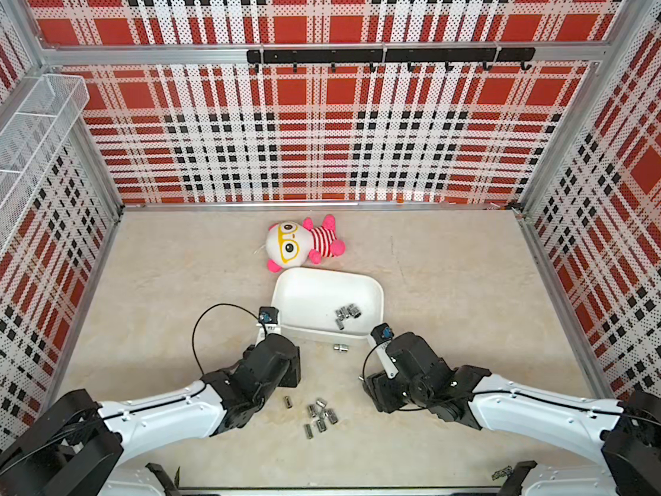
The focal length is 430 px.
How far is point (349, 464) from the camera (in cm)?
81.1
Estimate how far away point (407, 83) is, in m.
1.003
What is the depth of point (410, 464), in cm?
80.8
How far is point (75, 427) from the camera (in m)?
0.483
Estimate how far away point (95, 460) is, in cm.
42.5
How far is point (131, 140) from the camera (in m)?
1.113
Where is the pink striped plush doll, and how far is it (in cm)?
(289, 244), 105.3 cm
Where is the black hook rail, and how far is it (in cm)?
(292, 57), 89.8 cm
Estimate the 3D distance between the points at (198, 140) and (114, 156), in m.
0.237
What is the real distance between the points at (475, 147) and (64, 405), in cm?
107.4
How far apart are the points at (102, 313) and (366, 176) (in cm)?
78.2
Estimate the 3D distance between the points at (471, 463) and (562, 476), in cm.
25.7
